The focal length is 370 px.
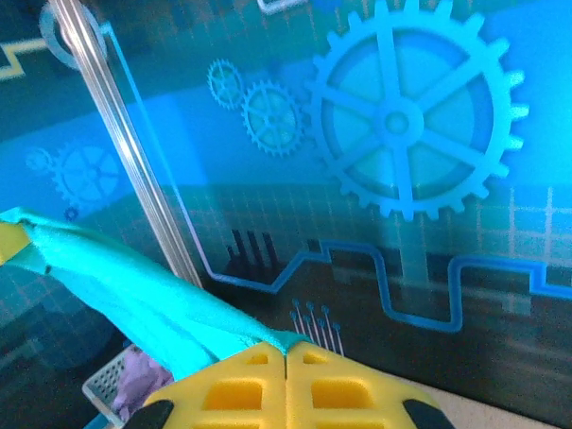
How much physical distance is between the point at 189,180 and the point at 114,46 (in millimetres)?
298

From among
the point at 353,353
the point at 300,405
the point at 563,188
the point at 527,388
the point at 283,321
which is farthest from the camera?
the point at 283,321

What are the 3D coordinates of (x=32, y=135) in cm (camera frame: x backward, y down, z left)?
(-69.9, -15.1, 48.6)

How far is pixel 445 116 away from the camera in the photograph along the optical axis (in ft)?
1.476

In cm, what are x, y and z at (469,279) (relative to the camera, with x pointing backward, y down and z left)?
(-53.2, 9.4, -26.5)

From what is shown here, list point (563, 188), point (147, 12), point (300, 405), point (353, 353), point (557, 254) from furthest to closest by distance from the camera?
1. point (353, 353)
2. point (147, 12)
3. point (557, 254)
4. point (563, 188)
5. point (300, 405)

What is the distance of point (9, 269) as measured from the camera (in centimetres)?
67.7

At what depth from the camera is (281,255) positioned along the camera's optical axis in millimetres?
747

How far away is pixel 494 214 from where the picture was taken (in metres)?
0.470

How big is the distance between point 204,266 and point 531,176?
2.401ft

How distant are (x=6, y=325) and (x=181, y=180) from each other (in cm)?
43.3

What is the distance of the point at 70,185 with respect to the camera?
0.758m

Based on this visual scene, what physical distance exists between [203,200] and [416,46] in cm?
52.9

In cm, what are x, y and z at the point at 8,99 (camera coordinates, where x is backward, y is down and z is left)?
(-66.7, -21.0, 50.6)

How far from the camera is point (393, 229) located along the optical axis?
567 mm

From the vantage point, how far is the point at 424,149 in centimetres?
48.3

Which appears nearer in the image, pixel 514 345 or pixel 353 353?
pixel 514 345

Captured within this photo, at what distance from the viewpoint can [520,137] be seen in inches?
16.32

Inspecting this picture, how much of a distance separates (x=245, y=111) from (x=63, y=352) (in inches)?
24.61

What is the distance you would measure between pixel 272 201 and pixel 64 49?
51.9cm

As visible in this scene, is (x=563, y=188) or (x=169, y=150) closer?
(x=563, y=188)

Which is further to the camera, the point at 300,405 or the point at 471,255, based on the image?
the point at 471,255

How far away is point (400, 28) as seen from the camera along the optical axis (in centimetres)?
43.3
